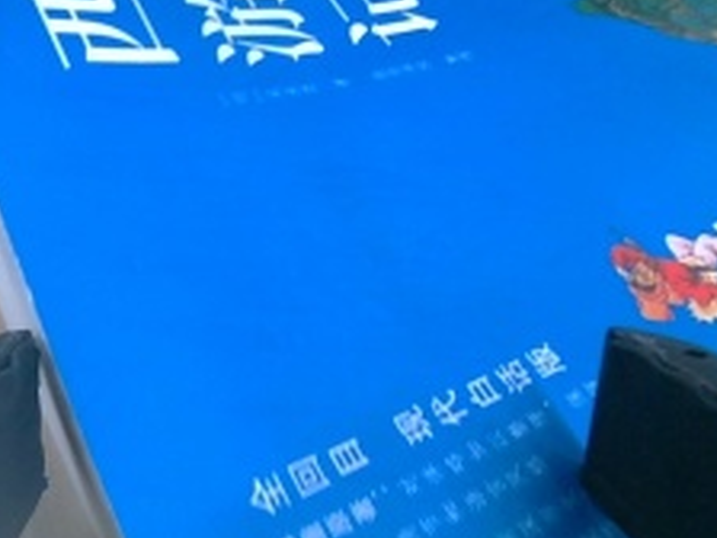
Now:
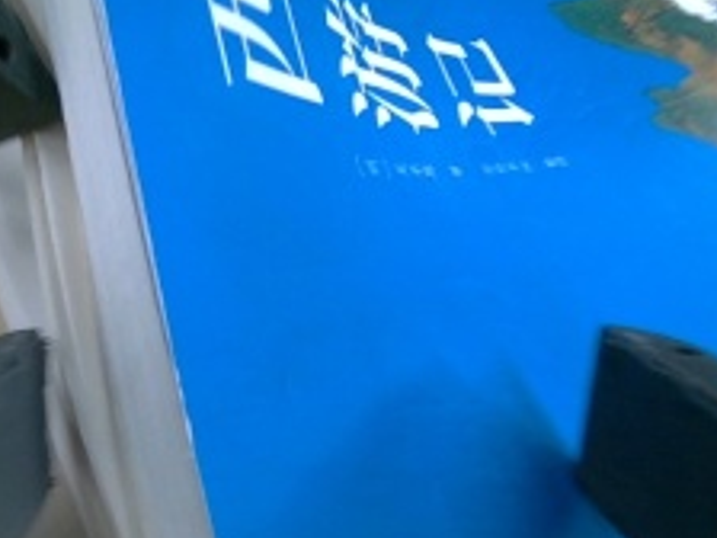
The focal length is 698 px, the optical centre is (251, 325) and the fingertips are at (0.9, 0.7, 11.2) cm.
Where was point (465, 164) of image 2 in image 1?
[354, 75]
